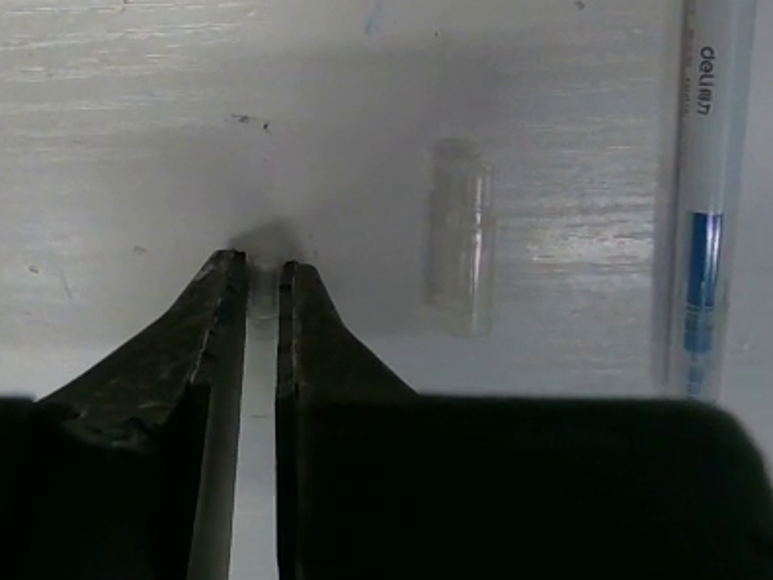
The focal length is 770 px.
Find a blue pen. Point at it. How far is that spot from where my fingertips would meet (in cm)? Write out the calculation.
Where the fingertips would meet: pixel (263, 276), depth ~ 14.9 cm
Blue pen: pixel (717, 18), depth ~ 12.6 cm
Forward = object depth - fingertip depth = 12.6 - 14.9 = -2.3 cm
Right of the fingertips ~ 7.6 cm
Down from the fingertips ~ -4.5 cm
Distance = sqrt(forward**2 + right**2 + down**2) = sqrt((-2.3)**2 + 7.6**2 + (-4.5)**2) = 9.1 cm
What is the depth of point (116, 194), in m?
0.147
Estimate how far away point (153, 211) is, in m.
0.148
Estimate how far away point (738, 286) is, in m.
0.151
